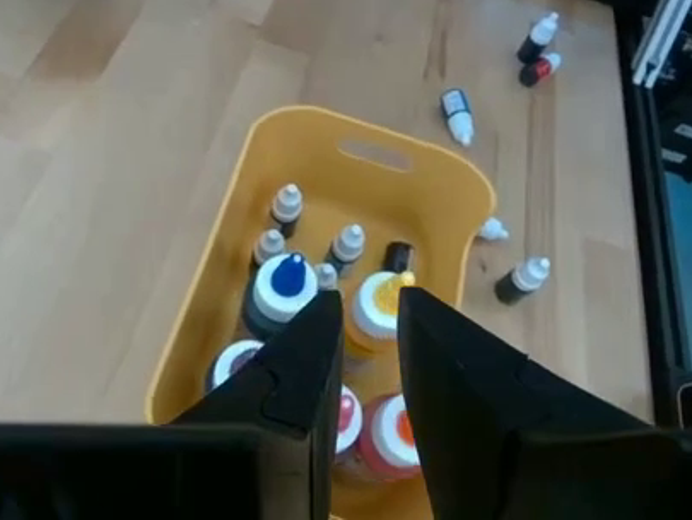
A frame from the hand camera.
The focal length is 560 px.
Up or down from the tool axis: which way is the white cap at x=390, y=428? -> down
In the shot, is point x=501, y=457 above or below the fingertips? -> below
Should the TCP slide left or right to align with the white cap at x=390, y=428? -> right
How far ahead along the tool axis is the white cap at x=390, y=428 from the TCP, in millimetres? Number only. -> 85
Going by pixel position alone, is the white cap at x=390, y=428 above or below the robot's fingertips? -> below
